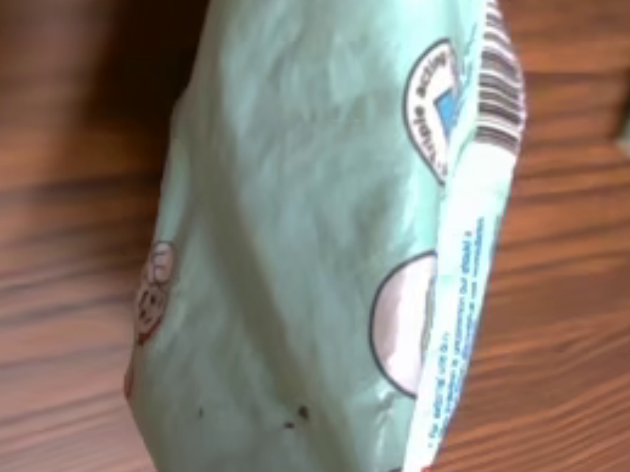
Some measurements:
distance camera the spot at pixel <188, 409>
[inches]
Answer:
I'd say 2.9 in.
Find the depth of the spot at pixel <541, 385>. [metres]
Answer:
It's 0.195 m away.
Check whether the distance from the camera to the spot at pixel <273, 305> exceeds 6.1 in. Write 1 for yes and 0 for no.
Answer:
0
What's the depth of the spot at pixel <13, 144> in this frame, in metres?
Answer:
I'd say 0.117 m.
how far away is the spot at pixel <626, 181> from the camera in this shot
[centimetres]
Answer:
Roughly 18.0 cm from the viewpoint.
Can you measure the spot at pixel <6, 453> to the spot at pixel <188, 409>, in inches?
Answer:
Roughly 3.1 in in a straight line.
